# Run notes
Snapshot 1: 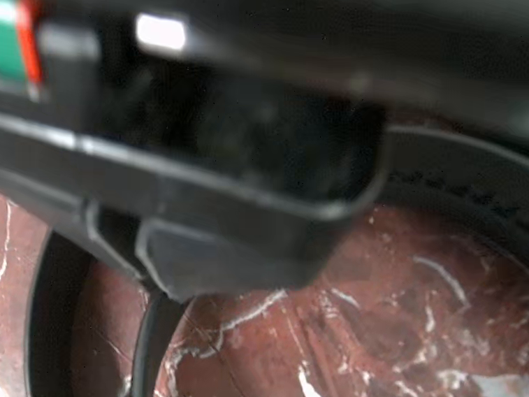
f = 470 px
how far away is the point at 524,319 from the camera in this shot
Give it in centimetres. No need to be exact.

16

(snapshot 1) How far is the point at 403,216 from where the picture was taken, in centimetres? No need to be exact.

17

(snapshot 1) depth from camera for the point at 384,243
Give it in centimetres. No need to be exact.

17

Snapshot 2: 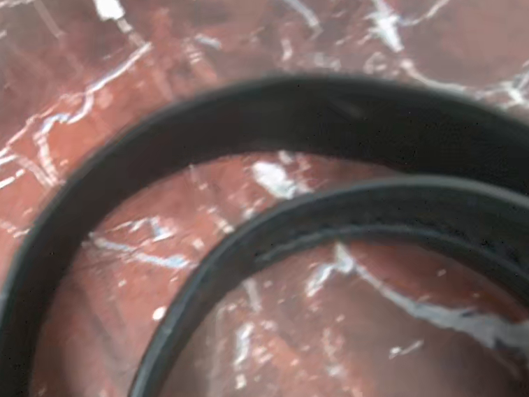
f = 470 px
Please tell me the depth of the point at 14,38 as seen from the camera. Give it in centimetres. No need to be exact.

14

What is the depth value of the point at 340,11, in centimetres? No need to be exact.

16

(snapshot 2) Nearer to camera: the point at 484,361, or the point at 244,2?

point at 484,361

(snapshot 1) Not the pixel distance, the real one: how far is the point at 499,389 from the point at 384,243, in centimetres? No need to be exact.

5

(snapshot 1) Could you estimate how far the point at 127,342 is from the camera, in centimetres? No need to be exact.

15

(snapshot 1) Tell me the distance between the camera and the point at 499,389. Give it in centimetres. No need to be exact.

15

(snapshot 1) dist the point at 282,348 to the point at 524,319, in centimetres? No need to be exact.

7

